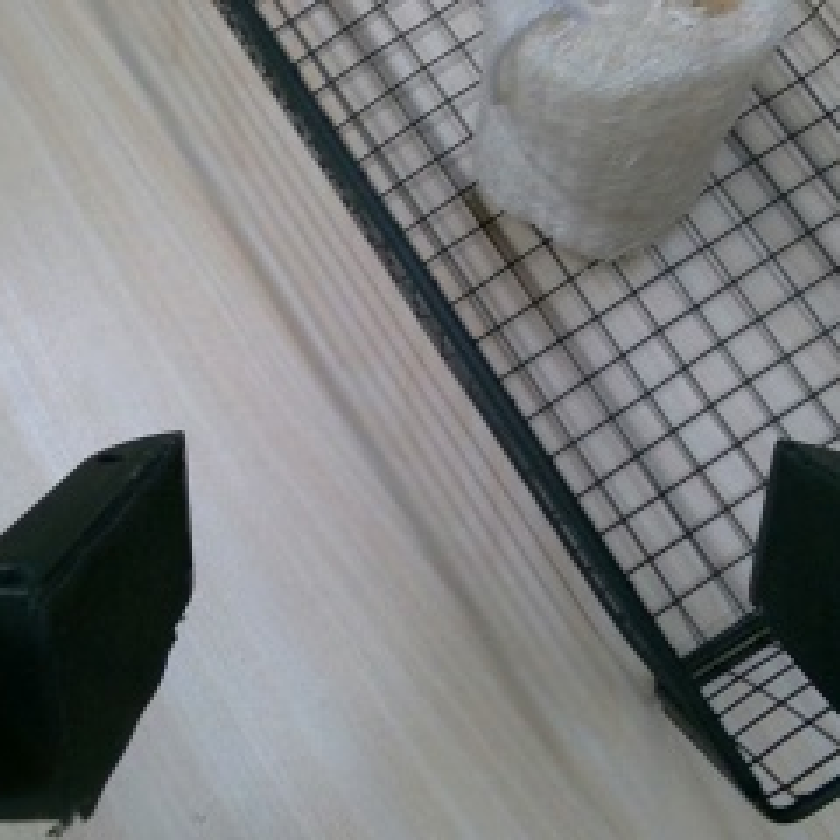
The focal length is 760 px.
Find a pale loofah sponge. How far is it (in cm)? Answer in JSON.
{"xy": [617, 75], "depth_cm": 13.8}
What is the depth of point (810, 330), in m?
0.213
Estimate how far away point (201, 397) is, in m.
0.226
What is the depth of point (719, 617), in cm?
20.7
